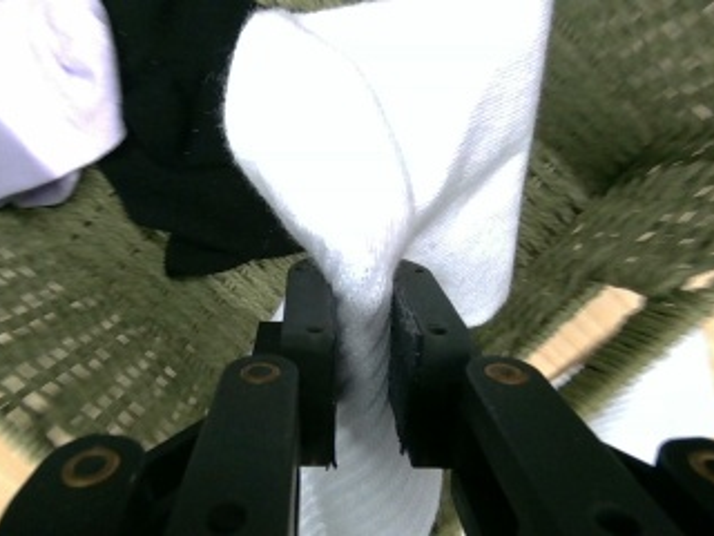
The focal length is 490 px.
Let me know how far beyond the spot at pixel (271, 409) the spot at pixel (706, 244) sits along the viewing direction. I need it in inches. 4
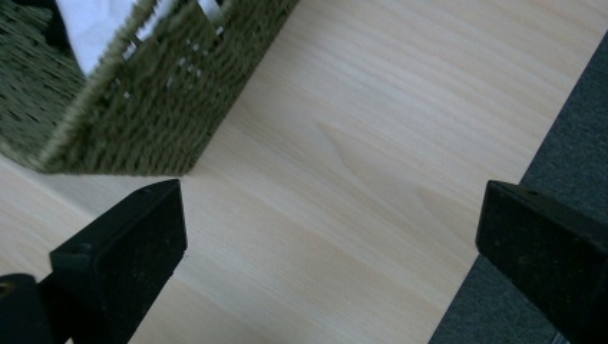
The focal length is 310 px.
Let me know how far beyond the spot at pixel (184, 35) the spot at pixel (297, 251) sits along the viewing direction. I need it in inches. 3
